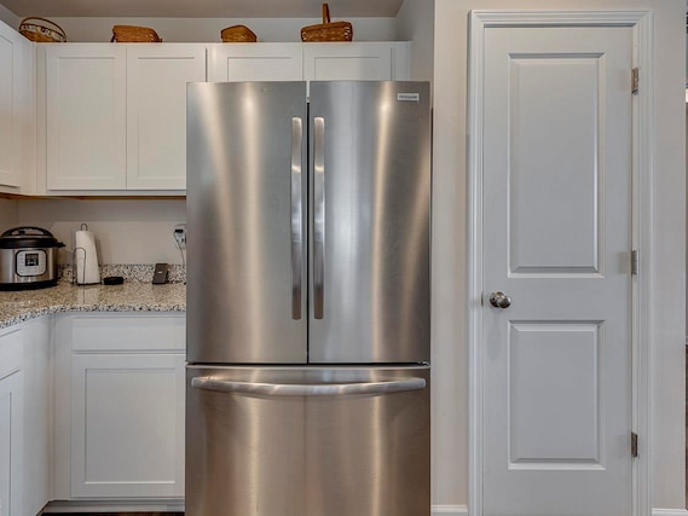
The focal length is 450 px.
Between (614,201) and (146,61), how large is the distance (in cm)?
223

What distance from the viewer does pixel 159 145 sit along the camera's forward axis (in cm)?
222

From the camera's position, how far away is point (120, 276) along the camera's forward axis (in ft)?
8.27

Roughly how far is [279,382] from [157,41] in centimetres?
184

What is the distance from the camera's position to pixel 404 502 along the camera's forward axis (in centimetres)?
165

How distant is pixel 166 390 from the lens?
73.1 inches

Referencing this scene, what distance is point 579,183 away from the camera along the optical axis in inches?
71.5

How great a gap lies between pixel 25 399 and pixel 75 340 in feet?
0.89

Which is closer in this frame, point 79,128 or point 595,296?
point 595,296

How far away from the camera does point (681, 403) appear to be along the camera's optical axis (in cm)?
184

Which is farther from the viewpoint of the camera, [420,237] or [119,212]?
[119,212]

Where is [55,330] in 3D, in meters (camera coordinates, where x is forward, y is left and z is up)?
(1.82, 1.20, -0.30)

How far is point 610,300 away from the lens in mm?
1826

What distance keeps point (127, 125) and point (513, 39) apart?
5.95 ft

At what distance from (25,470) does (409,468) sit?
57.2 inches

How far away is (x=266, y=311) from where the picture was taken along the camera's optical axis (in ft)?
5.30

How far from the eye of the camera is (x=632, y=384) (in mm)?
1829

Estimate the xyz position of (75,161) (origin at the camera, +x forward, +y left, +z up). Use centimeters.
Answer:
(221, 135, 49)

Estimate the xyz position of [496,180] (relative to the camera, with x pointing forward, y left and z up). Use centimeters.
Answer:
(182, -61, 31)

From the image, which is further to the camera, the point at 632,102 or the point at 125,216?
the point at 125,216

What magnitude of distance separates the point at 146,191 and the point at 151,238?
0.39 meters
